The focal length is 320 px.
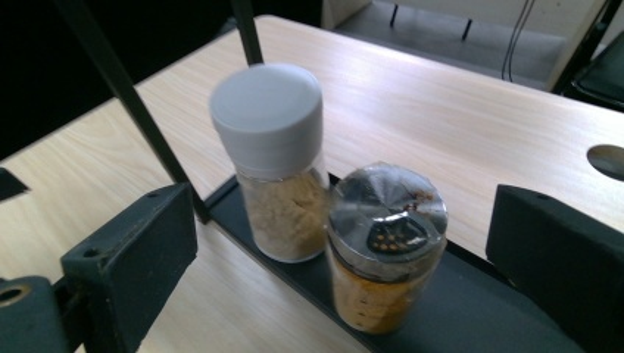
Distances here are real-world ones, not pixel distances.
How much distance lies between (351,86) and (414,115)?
5.04 inches

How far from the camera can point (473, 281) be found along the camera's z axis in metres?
0.311

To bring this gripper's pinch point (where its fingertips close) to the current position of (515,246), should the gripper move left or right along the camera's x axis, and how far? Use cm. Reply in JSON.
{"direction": "right", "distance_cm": 4.7}

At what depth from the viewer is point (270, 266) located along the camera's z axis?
338 mm

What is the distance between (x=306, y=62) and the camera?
2.038 ft

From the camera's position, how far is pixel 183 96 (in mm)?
579

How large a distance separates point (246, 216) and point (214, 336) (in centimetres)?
13.2

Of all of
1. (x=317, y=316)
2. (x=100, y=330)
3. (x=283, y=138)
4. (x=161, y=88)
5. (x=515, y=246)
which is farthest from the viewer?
(x=161, y=88)

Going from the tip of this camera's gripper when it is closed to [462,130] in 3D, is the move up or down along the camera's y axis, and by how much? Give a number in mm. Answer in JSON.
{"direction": "up", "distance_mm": 74}

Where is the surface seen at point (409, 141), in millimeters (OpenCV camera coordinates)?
(139, -50, 453)

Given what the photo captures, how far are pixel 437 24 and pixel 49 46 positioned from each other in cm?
188.2

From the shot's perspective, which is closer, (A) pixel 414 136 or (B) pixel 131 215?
(B) pixel 131 215

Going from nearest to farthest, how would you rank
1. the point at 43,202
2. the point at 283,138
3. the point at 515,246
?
the point at 515,246
the point at 283,138
the point at 43,202

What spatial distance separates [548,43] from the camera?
144.6 centimetres

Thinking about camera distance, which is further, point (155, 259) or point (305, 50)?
point (305, 50)

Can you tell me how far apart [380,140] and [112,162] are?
1.282 ft

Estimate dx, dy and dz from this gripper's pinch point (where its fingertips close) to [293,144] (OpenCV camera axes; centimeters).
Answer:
(-2.1, -3.0, 11.8)

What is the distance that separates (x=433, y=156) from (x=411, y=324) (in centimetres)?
22.7

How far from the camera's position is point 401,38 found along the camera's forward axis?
1820mm

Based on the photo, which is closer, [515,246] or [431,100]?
[515,246]

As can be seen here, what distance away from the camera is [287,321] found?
30.8 centimetres

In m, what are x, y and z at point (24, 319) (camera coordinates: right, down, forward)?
(-0.043, 0.022, 0.048)

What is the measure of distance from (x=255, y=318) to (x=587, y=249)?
296mm

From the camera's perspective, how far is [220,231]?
1.255ft

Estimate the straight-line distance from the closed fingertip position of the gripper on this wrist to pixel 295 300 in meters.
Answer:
0.240

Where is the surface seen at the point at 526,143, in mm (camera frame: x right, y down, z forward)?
(290, -46, 431)

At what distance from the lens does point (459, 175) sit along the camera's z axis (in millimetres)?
405
